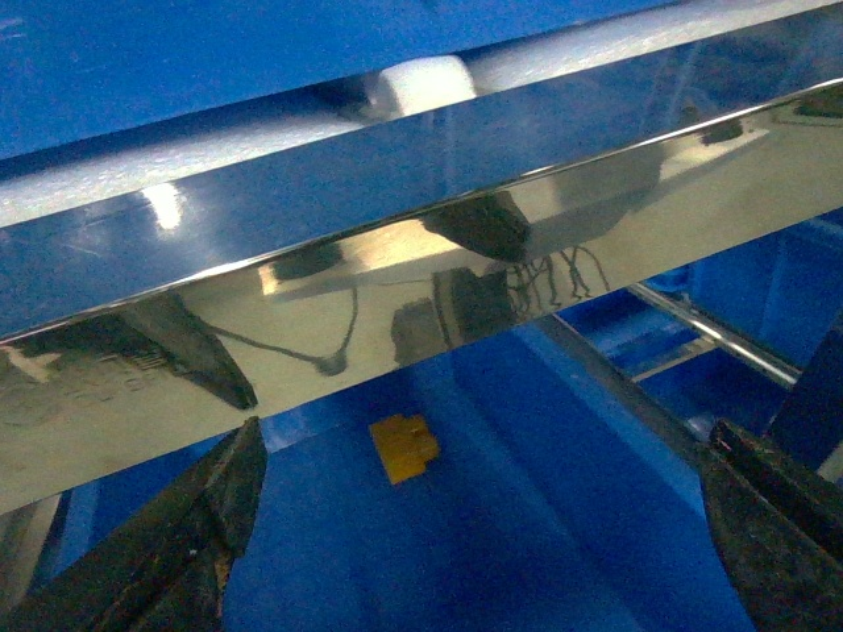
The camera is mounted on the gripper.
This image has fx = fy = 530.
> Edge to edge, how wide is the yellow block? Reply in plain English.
It's about 6.1 cm across.
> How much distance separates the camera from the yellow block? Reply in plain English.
54.9 cm.
